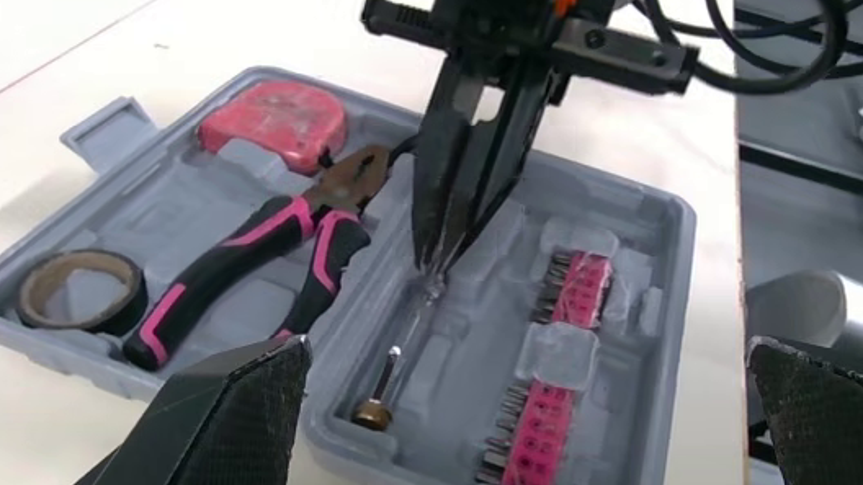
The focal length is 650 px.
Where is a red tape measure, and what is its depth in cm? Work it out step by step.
Location: (272, 123)
Edge pixels: (220, 107), (346, 138)
Apparent size = √((346 - 220)² + (138 - 107)²) = 130 px
Physical size ≈ 6.3 cm
Depth = focal length · physical size / apparent size = 650 · 6.3 / 130 = 31.5 cm
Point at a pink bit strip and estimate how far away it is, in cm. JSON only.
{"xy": [538, 443], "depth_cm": 21.6}
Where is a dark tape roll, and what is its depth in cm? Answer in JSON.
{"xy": [80, 289], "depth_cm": 23.4}
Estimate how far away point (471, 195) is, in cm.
21.3
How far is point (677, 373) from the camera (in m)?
0.268
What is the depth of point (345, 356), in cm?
22.4
